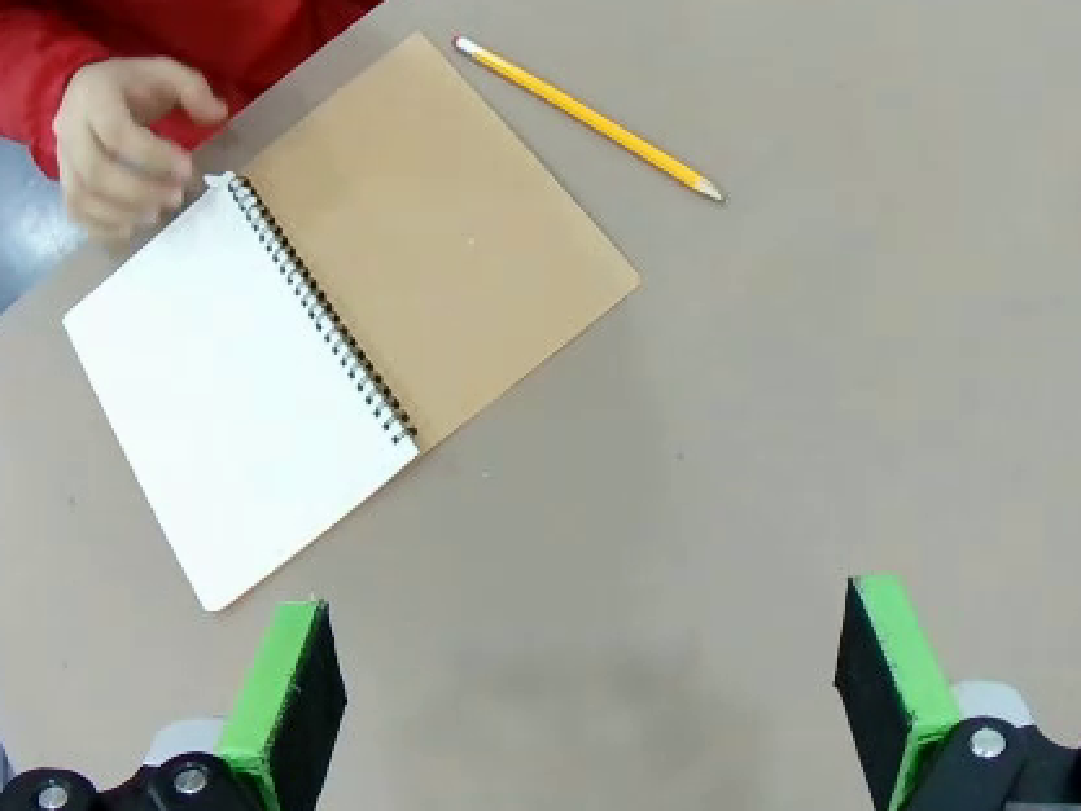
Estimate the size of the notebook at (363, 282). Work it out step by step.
Physical span ≈ 28.1 cm
Edges: (129, 465), (528, 154)
Span in the image = √((528 − 129)² + (465 − 154)²) = 506 px
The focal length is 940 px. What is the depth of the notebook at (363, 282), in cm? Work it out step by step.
Depth = focal length × physical span ÷ span in the image = 940 × 28.1 ÷ 506 = 52.2 cm
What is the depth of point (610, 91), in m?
0.49
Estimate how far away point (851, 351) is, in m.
0.42
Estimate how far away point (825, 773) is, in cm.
36.2
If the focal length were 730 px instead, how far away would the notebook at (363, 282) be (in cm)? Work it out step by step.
Depth = focal length × physical span ÷ span in the image = 730 × 28.1 ÷ 506 = 40.5 cm
